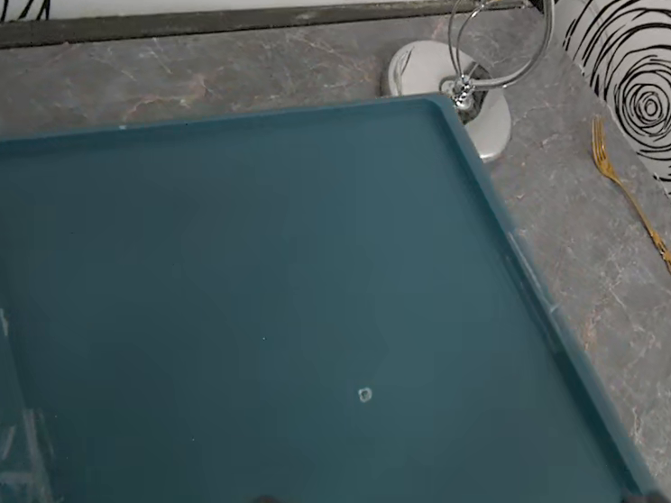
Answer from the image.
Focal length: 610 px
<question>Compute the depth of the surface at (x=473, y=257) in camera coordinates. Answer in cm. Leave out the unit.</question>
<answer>22.8</answer>
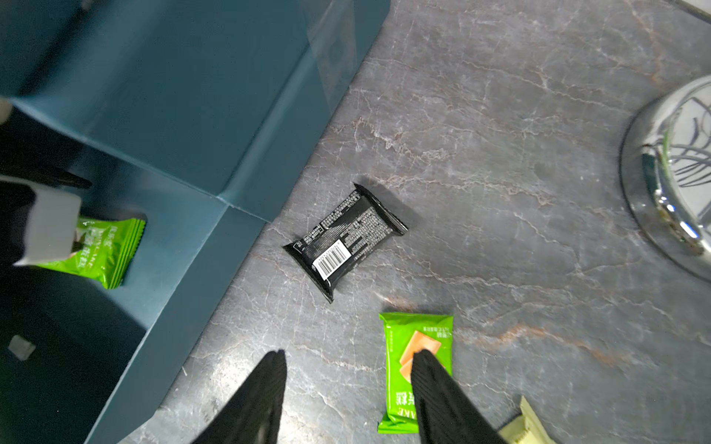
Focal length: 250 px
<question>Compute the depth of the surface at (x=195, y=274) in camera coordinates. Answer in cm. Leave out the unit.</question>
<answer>15.5</answer>
